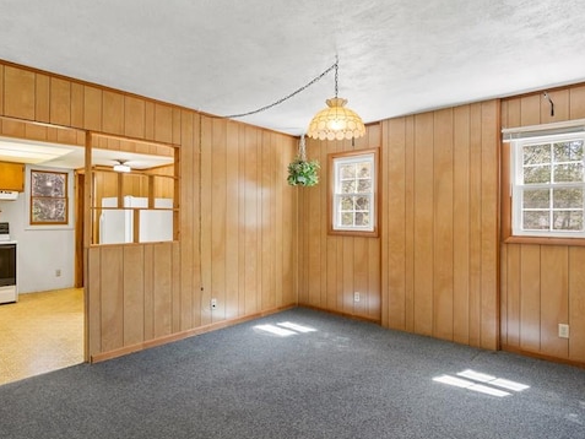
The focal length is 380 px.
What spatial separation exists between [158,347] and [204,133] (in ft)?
7.75

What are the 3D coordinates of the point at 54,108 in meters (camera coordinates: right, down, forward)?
(-1.99, -0.93, 3.12)

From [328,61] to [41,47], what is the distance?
205cm

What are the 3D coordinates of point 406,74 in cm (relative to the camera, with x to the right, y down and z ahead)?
(94, -120, 323)

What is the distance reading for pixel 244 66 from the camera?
3012mm

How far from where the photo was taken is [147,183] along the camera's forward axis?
6.69m

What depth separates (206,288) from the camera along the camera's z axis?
4380 millimetres

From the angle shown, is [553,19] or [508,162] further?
[508,162]

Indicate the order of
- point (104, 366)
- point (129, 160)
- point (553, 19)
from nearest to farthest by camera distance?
point (553, 19) → point (104, 366) → point (129, 160)

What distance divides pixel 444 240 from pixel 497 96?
1.53 m

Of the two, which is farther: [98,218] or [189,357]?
[98,218]

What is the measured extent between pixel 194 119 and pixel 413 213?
2708mm

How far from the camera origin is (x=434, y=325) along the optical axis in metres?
4.34

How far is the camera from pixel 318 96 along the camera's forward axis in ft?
12.3

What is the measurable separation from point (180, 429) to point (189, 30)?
2.50 meters

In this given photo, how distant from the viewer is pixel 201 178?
4324mm

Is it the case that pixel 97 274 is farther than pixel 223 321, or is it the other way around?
pixel 223 321

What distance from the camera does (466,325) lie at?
4109mm

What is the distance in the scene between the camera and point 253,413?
257cm

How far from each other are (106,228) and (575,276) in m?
5.72

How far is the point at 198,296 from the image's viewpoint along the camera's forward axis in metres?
4.29

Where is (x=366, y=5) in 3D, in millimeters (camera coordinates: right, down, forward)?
(407, -1196, 2170)

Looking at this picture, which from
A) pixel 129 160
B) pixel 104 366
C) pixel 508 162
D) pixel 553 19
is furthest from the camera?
pixel 129 160
